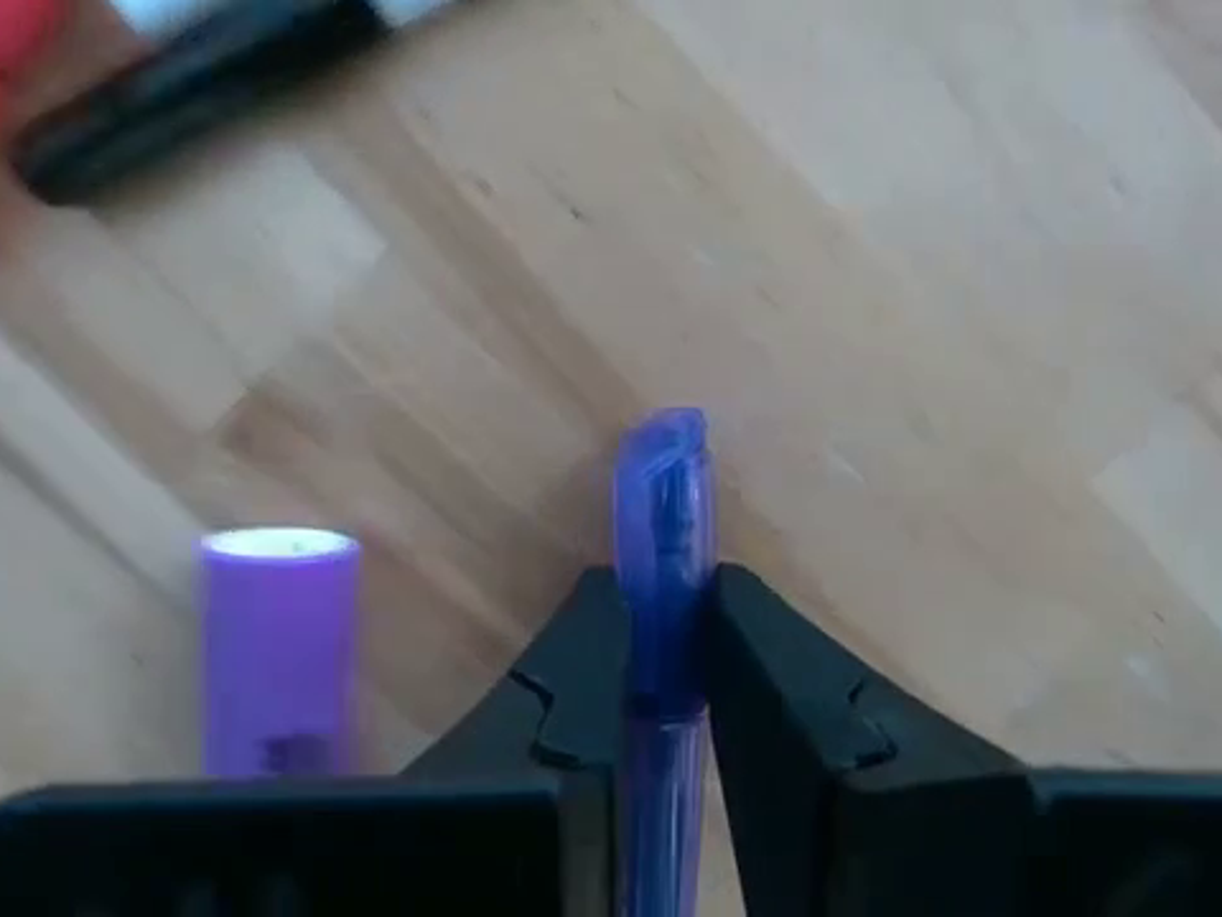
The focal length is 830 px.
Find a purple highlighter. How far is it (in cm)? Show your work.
Location: (281, 571)
Endpoints: (204, 653), (352, 653)
Size in pixels = 352 - 204 = 148 px
Real size ≈ 1.5 cm
Depth = focal length · real size / size in pixels = 830 · 1.5 / 148 = 8.4 cm
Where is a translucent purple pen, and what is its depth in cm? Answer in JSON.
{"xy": [665, 469], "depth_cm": 9.0}
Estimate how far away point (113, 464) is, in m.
0.101
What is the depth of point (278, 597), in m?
0.085
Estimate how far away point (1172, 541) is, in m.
0.114
